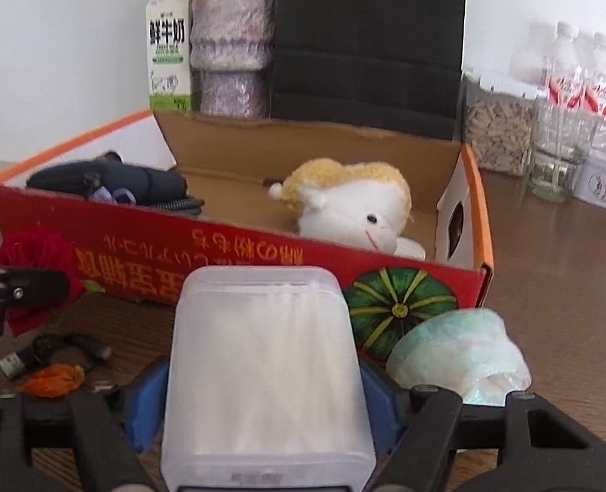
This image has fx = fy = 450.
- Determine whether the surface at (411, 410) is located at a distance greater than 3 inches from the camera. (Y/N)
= Y
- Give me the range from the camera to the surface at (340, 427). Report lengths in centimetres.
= 10.2
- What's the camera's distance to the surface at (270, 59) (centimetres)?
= 61.8
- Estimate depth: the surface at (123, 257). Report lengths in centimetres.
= 24.9
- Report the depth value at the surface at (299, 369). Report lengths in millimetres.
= 114
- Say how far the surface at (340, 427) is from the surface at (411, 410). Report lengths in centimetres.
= 1.9
